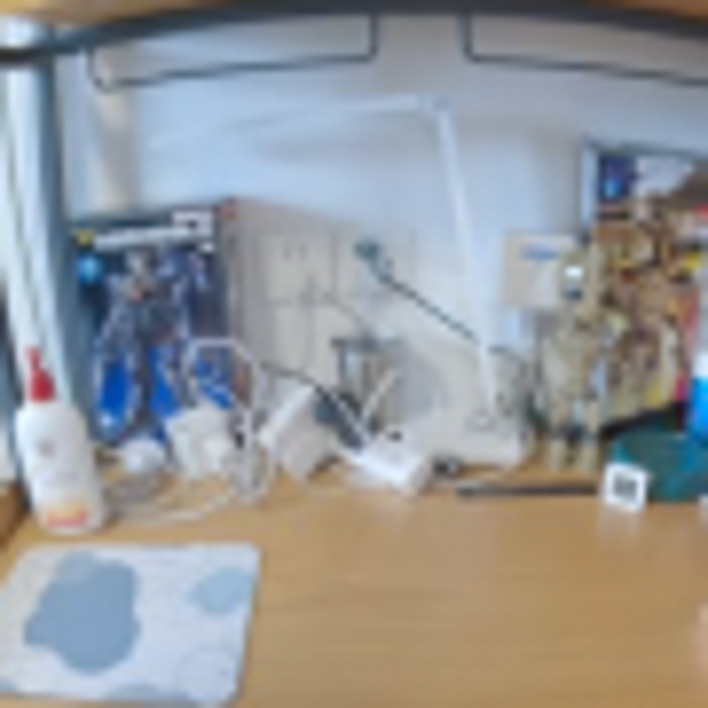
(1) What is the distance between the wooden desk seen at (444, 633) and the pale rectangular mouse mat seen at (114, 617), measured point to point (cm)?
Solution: My estimate is 29.3 centimeters.
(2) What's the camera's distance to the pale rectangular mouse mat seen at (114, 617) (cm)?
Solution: About 55.7 centimeters.
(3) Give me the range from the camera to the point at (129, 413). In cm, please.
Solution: Around 85.4 centimeters.
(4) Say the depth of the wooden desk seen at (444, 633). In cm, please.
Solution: 52.4 centimeters from the camera.
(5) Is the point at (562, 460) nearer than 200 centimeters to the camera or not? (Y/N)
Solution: Y.
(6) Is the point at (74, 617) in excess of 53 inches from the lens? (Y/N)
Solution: N.
